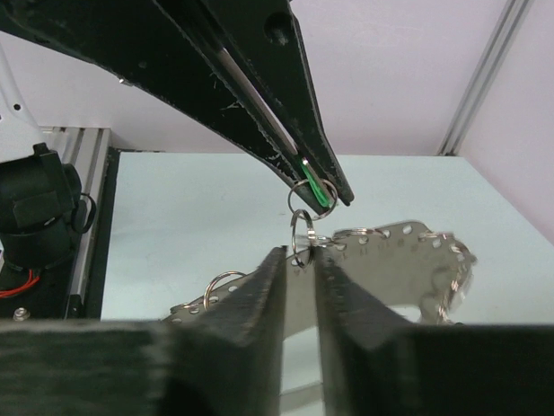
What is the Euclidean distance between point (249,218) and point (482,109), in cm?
57.1 centimeters

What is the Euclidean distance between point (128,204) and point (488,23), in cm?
72.9 centimeters

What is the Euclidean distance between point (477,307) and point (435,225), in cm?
16.7 centimeters

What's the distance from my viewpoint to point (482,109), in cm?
79.3 centimeters

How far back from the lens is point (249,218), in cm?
57.7 centimeters

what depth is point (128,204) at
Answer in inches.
22.2 inches

